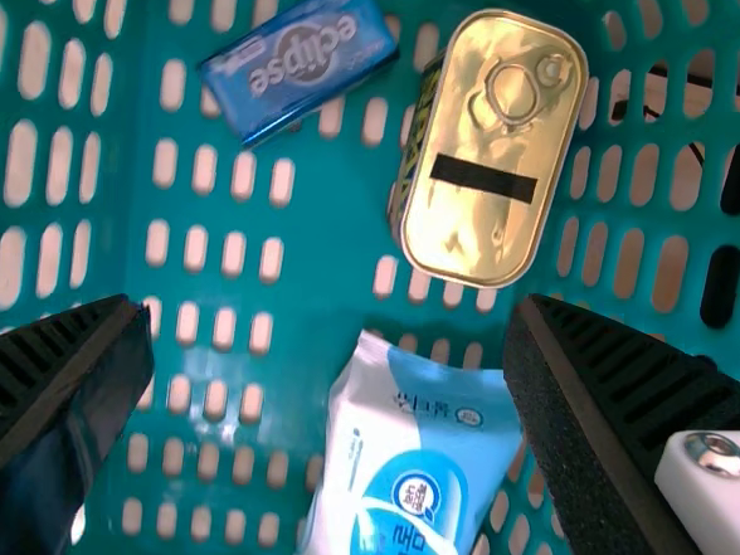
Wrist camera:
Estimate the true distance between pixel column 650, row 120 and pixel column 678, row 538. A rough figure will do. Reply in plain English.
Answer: Straight-line distance, pixel column 650, row 120 to pixel column 678, row 538: 17 centimetres.
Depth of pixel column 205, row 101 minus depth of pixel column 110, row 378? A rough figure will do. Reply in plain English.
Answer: Along the depth axis, pixel column 205, row 101 lies beyond pixel column 110, row 378 by 13 centimetres.
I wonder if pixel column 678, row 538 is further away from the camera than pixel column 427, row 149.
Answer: no
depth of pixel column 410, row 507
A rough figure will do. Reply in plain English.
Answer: The depth at pixel column 410, row 507 is 21 centimetres.
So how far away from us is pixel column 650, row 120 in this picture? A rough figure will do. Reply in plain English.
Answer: From the viewpoint of this photo, pixel column 650, row 120 is 18 centimetres away.
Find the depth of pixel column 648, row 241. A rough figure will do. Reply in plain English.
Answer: From the lens, pixel column 648, row 241 is about 17 centimetres away.
